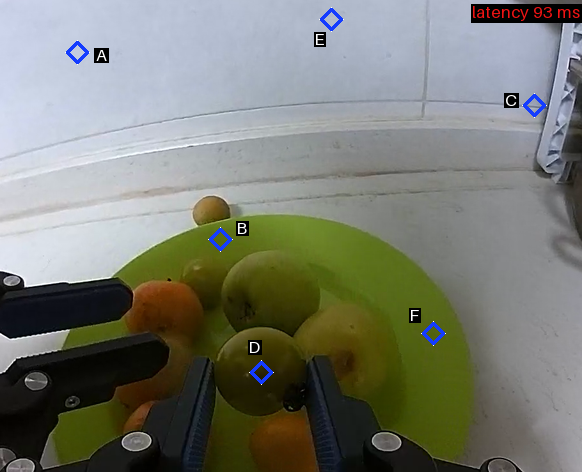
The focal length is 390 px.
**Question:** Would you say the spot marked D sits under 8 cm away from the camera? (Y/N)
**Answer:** N

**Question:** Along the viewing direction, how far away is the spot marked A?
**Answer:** 25.9 cm

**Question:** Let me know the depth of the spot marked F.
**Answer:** 19.0 cm

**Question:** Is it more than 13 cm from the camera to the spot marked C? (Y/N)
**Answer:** Y

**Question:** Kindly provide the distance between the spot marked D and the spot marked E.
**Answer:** 25.9 cm

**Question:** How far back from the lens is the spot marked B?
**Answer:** 25.7 cm

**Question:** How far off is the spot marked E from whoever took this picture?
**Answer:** 26.4 cm

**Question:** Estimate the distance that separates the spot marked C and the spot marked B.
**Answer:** 31.1 cm

